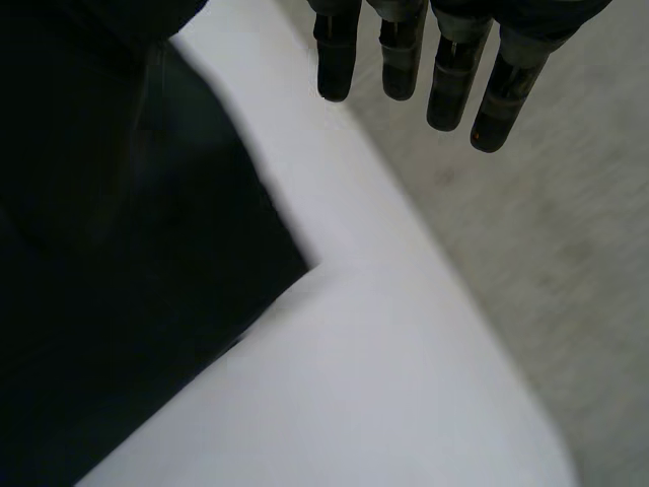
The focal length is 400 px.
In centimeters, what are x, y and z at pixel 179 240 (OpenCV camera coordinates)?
(-8.2, 0.0, 23.2)

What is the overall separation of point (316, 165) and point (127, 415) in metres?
0.32

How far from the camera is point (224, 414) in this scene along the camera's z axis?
7.76 inches

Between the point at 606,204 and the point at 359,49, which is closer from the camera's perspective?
the point at 606,204

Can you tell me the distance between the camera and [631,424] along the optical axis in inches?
21.23

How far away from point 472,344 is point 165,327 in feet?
1.38

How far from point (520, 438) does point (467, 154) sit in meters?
0.38

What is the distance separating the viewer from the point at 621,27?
1.554ft

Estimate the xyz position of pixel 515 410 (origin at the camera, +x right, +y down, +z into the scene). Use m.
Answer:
(0.246, 0.215, 0.501)

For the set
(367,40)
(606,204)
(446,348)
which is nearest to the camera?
(446,348)

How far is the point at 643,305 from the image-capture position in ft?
1.67

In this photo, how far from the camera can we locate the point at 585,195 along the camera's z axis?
52.0 cm

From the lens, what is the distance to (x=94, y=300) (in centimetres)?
17.8

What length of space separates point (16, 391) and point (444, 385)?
348mm

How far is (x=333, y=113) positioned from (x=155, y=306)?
0.45m

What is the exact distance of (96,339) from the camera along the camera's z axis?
0.17 meters

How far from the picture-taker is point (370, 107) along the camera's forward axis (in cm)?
63.7

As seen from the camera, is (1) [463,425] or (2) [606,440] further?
(2) [606,440]

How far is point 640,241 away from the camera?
50.0 cm

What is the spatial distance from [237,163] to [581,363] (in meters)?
0.55

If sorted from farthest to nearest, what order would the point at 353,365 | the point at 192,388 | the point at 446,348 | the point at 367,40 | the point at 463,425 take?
1. the point at 367,40
2. the point at 446,348
3. the point at 463,425
4. the point at 353,365
5. the point at 192,388

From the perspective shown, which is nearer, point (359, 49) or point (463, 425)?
point (463, 425)

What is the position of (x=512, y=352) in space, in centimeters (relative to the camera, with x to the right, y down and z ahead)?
(28.8, 16.9, 59.6)
